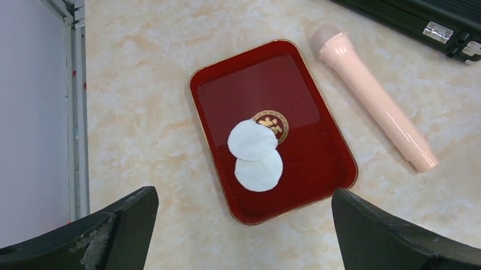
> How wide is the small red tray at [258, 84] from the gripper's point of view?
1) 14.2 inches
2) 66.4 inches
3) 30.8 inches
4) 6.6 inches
4
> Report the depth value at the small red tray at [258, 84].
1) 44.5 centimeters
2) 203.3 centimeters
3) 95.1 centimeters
1
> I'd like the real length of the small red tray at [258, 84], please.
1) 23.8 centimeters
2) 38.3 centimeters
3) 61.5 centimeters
1
